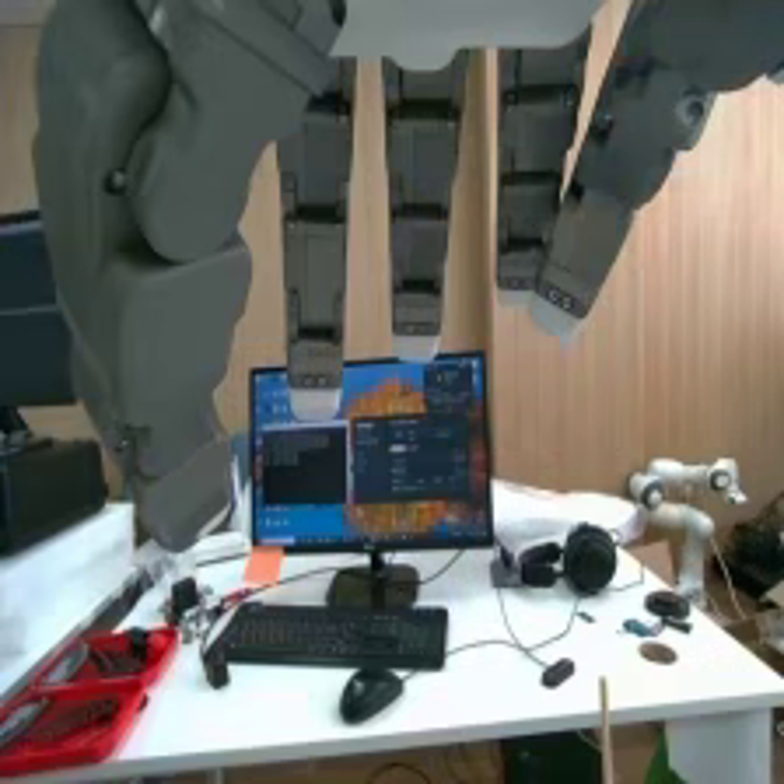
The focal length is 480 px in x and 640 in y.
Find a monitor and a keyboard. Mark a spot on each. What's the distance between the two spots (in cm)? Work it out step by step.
Monitor: pixel (372, 456), depth ≈ 107.9 cm
Keyboard: pixel (334, 635), depth ≈ 90.7 cm
Difference across the image ≈ 24.6 cm
Depth difference = 107.9 - 90.7 = 17.2 cm
Straight-line distance = √(difference across the image² + depth difference²) = √(24.6² + 17.2²) = 30.0 cm
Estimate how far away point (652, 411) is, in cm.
271.0
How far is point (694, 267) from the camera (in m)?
2.70
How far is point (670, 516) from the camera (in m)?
2.48
